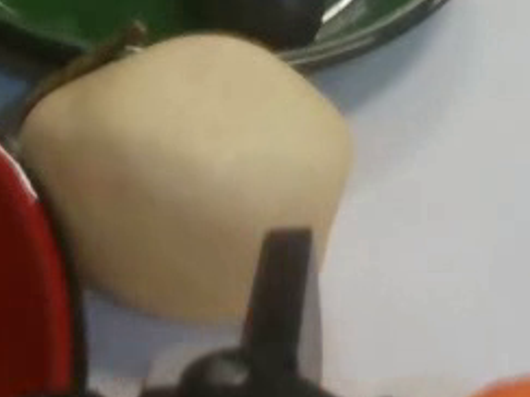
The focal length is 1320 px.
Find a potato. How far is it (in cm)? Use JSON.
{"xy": [195, 147], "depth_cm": 33.2}
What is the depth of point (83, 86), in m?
0.354
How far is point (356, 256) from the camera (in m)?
0.392
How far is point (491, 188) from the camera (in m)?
0.421
